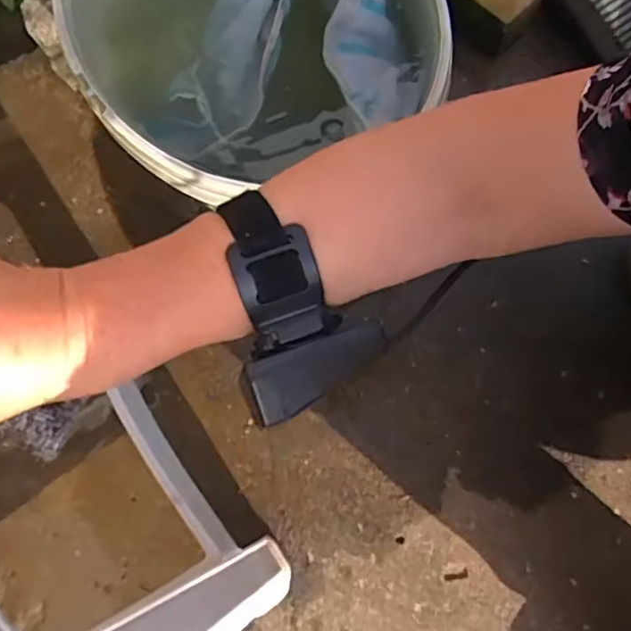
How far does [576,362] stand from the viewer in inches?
26.70

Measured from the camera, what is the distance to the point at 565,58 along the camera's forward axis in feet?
2.279

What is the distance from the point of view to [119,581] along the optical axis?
2.184 feet

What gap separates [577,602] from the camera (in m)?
0.626

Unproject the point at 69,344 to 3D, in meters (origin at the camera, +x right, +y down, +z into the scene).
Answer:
(-0.097, 0.010, 0.247)

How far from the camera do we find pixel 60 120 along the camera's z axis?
0.761 meters

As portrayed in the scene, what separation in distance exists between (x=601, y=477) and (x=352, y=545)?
273mm

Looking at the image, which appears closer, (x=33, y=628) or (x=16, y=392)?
(x=16, y=392)

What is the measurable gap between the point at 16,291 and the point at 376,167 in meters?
0.160

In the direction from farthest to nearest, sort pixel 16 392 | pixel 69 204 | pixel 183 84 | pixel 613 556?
pixel 69 204 → pixel 613 556 → pixel 183 84 → pixel 16 392

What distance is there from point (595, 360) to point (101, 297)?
594mm

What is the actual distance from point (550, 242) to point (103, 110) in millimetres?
380

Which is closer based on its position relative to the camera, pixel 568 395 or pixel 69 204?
pixel 568 395

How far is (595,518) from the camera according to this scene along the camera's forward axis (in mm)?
641

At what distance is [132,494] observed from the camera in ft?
2.259

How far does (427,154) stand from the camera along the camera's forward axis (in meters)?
0.271

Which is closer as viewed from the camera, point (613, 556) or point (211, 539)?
point (211, 539)

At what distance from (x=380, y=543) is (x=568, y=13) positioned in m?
0.634

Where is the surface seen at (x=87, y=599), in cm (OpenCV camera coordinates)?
(-23.2, 28.8, 66.4)

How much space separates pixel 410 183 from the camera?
0.266 metres

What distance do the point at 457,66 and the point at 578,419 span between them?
0.439m

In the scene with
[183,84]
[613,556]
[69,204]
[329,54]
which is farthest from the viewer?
[69,204]

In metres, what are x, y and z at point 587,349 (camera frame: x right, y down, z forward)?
(0.311, 0.037, 0.683)
